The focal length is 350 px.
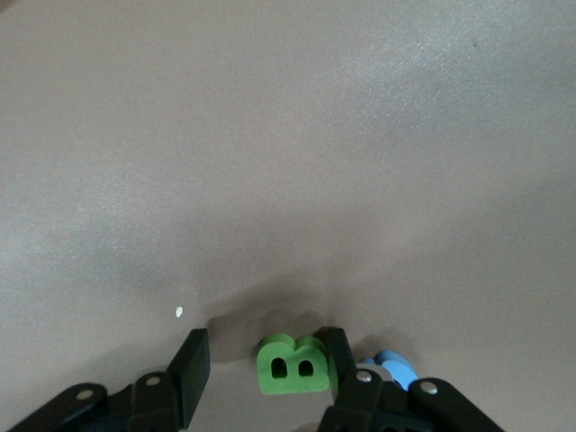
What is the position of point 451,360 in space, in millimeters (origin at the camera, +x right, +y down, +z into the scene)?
(73, 65, 156)

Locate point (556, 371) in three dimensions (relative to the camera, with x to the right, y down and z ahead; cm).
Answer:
(11.9, 6.9, 15.5)

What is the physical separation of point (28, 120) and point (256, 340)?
140 millimetres

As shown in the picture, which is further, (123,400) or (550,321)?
(550,321)

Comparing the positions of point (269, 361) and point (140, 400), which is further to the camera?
point (269, 361)

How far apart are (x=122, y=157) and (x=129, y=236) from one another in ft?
0.114

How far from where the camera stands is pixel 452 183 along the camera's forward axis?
14.5 cm

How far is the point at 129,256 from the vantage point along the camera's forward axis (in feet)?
0.514

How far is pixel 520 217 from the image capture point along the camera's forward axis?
0.146m

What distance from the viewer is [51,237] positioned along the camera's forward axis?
0.515 ft

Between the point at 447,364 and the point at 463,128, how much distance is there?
0.343 ft

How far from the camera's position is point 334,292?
155mm

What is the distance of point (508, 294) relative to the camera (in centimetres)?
15.1

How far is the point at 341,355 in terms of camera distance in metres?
0.129

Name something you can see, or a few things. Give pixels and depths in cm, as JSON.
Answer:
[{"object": "pale blue letter", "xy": [391, 367], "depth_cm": 15.0}]

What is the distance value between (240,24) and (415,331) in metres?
0.151

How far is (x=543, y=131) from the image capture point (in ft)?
0.461

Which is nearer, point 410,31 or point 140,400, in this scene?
point 140,400
